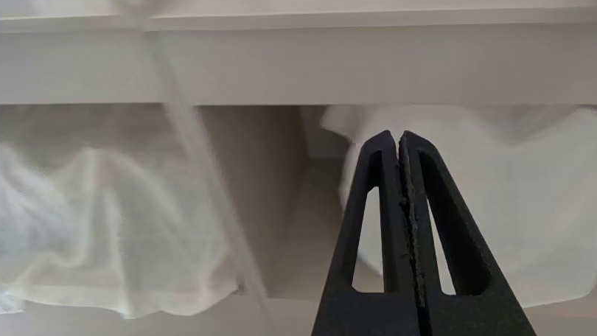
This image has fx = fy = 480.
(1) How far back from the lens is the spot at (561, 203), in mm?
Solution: 606
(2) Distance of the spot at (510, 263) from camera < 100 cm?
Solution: yes
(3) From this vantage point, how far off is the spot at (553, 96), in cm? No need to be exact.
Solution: 42
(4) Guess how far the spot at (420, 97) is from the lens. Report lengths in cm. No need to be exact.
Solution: 45
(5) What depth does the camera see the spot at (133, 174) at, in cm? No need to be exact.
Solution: 78
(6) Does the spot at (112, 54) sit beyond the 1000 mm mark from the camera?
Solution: no
